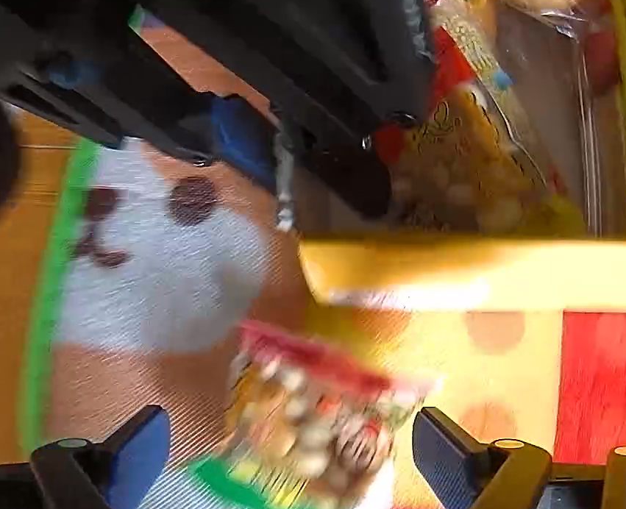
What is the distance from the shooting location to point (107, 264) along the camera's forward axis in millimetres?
206

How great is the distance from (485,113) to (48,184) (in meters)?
0.180

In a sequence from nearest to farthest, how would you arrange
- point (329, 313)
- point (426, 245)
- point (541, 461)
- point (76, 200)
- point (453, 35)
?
point (541, 461), point (426, 245), point (453, 35), point (329, 313), point (76, 200)

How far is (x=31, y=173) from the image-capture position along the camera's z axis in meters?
0.225

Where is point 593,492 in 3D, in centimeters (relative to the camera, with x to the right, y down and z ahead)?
(4.8, 3.9, 7.8)

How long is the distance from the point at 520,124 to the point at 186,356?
0.455 ft

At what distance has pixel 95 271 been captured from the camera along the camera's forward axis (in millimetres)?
206

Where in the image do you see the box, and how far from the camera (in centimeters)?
(538,273), 14.4 centimeters

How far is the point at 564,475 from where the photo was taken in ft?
0.269

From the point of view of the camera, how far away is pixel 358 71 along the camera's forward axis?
0.094 meters

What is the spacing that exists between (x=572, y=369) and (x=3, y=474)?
0.176 m

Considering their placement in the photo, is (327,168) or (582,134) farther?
(582,134)

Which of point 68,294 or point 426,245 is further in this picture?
point 68,294

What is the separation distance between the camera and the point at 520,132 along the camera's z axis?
16.2 centimetres

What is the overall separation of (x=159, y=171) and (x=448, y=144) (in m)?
0.116

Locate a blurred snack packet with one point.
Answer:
(319,430)

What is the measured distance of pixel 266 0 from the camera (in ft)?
0.257

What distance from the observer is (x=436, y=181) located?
0.544ft

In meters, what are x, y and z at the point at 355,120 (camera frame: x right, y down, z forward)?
(0.009, -0.029, 0.116)
